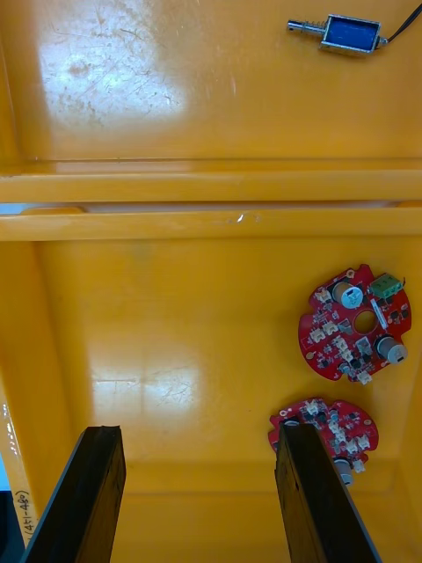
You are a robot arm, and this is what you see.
I'd like to know the width of the circuit board at x=330, y=340. Give it in cm. Answer in JSON. Answer: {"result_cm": 9.1}
